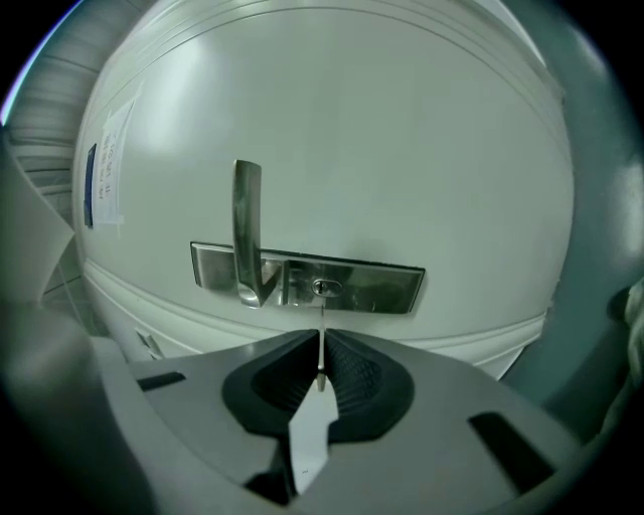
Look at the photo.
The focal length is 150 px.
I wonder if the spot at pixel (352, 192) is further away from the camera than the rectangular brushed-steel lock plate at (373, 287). no
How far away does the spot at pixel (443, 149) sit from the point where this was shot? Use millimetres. 139 millimetres
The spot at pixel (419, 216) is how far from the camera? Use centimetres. 16.7 centimetres
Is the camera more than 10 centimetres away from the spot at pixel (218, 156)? yes
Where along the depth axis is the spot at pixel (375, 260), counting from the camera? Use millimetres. 185 millimetres
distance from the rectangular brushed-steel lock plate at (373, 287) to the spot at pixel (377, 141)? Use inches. 7.0 inches
